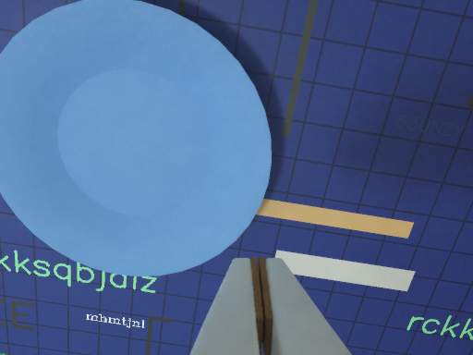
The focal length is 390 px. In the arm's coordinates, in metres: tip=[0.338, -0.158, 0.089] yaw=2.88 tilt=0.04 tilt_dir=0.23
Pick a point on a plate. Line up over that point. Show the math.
Plate: pixel (129, 138)
Spot straight below the gripper: (253, 173)
Offset right in the image: about -0.081 m
Offset up in the image: about 0.018 m
Image right, in the arm's axes = (cos(yaw), sin(yaw)) = (cos(2.88), sin(2.88)) = (-0.966, 0.259)
Image up, in the arm's axes = (-sin(yaw), cos(yaw)) = (-0.259, -0.966)
Move = offset right * image right + offset up * image up = -0.081 * (-0.966, 0.259) + 0.018 * (-0.259, -0.966) = (0.074, -0.038) m
New position = tip + move = (0.338, -0.158) + (0.074, -0.038) = (0.412, -0.196) m
Length of the move = sqrt(0.074^2 + (-0.038)^2) = 0.083 m
Already lined up (within 0.02 m)? 0.083 >= 0.02, so no
